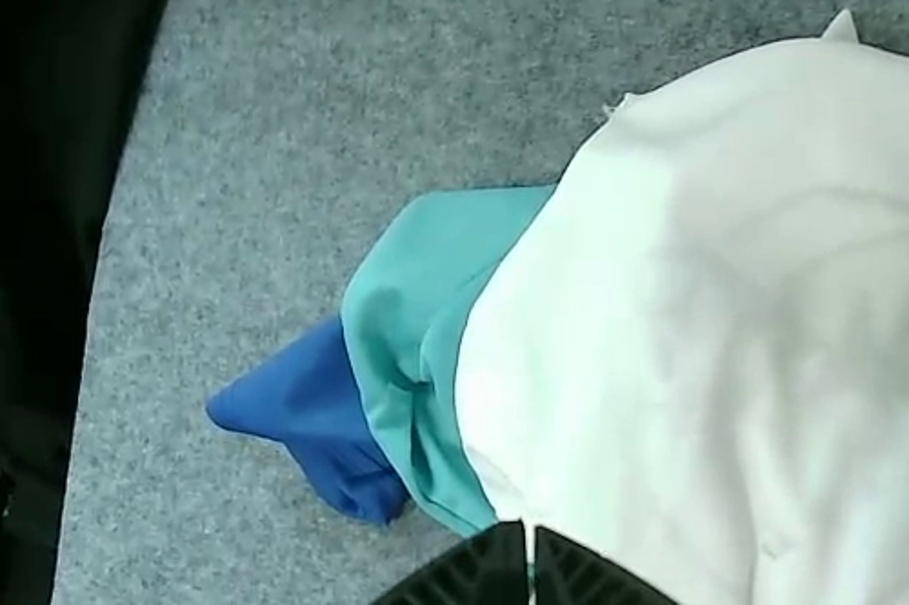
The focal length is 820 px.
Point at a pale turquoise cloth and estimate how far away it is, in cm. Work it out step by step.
Position in the image: (408, 300)
Endpoints: (405, 482), (456, 192)
Size in the image = √((456 - 405)² + (482 - 192)²) = 294 px
Real size ≈ 10.9 cm
Depth = focal length · real size / size in the image = 820 · 10.9 / 294 = 30.4 cm
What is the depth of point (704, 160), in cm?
23.7
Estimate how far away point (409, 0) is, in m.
0.362
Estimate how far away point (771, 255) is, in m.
0.233
